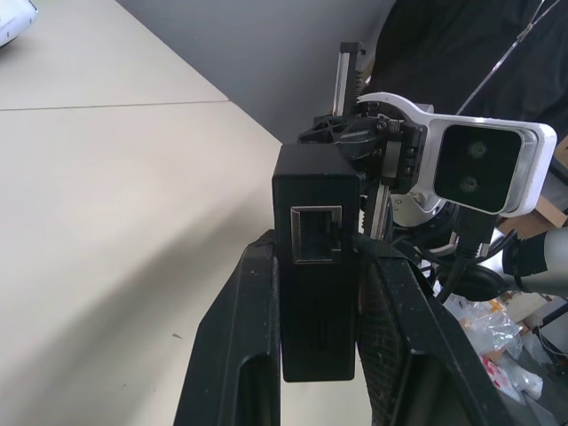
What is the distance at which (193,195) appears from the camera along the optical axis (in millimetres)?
376

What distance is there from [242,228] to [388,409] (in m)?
0.329

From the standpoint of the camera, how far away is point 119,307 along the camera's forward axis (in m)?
0.230

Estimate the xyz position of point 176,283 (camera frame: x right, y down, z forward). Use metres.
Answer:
(-0.085, 0.054, 0.274)

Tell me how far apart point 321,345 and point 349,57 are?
5.06 inches

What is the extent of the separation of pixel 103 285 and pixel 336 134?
7.38 inches

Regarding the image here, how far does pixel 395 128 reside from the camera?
0.517 feet

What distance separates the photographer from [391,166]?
165 mm

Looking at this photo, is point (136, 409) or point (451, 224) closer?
point (136, 409)

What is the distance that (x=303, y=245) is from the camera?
0.267ft

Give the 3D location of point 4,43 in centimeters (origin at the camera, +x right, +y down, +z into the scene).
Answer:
(-27.2, -16.7, 33.6)

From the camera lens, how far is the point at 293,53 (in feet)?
2.860

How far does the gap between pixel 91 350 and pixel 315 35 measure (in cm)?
85.6

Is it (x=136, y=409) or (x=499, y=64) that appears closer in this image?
(x=136, y=409)

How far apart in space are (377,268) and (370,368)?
0.072 ft

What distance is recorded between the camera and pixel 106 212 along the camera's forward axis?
0.283m

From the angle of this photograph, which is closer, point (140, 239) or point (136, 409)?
point (136, 409)

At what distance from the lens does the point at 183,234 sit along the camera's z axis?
1.052 feet

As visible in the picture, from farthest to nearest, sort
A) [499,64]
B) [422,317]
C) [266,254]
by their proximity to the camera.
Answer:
[499,64] → [266,254] → [422,317]

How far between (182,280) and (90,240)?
0.074m

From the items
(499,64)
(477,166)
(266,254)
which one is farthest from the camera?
(499,64)

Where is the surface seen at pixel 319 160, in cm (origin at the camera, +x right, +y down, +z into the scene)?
(0.9, -1.4, 9.0)

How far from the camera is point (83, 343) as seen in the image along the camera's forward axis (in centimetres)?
20.2
